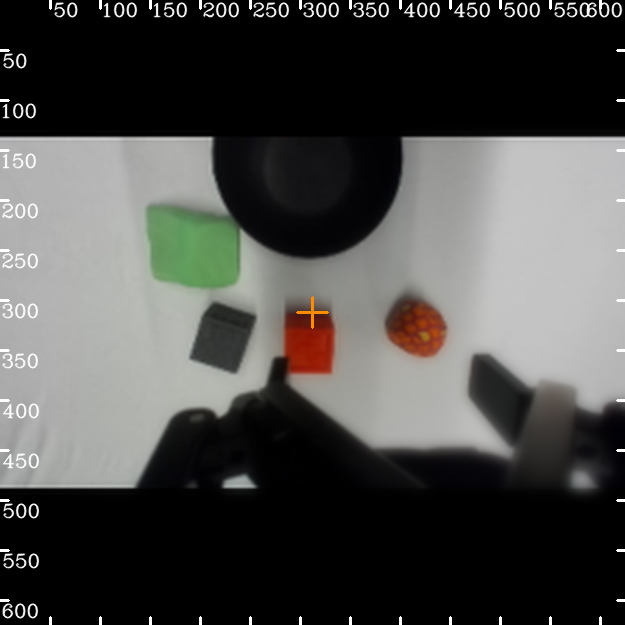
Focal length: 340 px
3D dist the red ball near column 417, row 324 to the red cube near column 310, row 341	5 inches
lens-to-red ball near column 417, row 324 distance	15 inches
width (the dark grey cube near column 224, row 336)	2 inches
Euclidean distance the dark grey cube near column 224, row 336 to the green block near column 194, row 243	4 inches
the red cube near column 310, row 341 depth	15 inches
